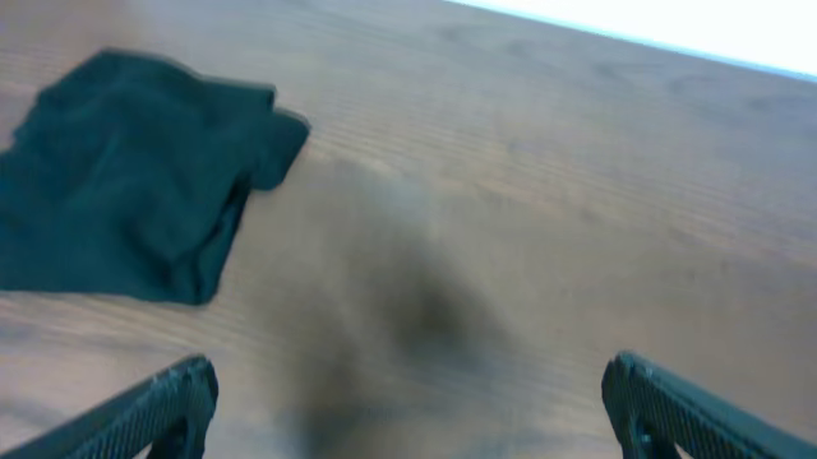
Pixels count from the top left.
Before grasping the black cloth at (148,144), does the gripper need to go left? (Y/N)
Y
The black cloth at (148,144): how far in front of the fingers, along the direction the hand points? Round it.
21 cm
